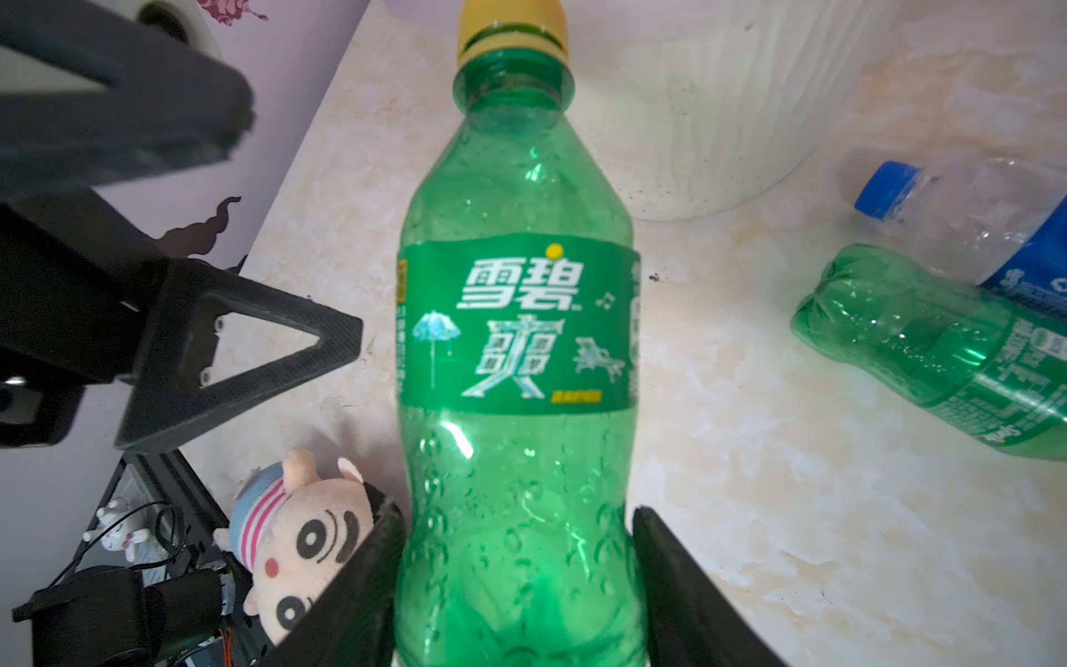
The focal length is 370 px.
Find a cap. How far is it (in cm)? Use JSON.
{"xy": [498, 24], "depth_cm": 8.8}
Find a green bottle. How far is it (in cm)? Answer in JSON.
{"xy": [957, 348], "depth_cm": 17.6}
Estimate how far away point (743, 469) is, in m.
0.246
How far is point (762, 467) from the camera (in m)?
0.242
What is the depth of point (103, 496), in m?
0.549
